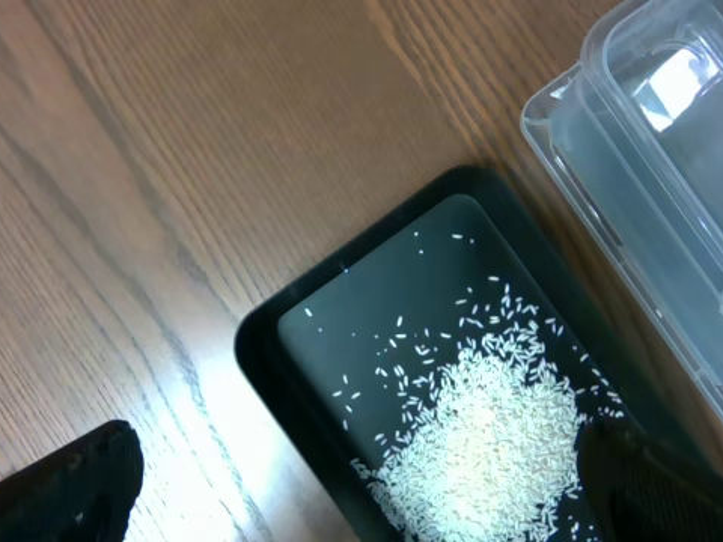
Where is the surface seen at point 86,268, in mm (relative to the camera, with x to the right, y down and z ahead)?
(-191, -2, 335)

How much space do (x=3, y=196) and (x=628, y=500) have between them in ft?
1.329

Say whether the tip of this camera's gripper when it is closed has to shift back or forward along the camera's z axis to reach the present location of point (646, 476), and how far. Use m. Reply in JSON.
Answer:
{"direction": "back", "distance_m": 0.023}

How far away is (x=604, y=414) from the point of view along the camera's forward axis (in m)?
0.315

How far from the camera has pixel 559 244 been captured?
319mm

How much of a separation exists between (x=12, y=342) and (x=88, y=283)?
0.069 m

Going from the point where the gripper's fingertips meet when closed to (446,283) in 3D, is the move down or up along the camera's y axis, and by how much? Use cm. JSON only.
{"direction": "up", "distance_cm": 2.6}

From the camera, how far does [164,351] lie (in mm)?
332

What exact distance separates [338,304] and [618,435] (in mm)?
248

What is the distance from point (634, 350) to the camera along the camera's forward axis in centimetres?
31.5

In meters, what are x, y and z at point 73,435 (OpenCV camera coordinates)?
(-0.201, 0.115, 0.334)

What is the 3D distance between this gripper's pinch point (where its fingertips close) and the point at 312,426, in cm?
24.0

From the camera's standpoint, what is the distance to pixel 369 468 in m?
0.321

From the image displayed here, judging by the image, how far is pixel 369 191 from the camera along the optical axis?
1.071ft

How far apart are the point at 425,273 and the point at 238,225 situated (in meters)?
0.129

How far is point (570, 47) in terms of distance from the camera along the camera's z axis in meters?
0.321

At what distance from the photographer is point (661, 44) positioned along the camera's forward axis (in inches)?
12.30

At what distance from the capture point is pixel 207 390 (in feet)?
1.082

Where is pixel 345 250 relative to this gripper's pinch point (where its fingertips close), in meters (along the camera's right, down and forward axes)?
(-0.008, -0.047, 0.229)

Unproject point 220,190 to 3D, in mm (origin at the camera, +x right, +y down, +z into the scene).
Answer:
(-96, -55, 331)

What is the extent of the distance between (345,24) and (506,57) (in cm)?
11.0

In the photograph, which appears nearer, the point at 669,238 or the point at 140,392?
the point at 669,238

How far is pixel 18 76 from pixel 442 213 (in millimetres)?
313

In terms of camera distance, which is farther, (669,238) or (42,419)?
(42,419)
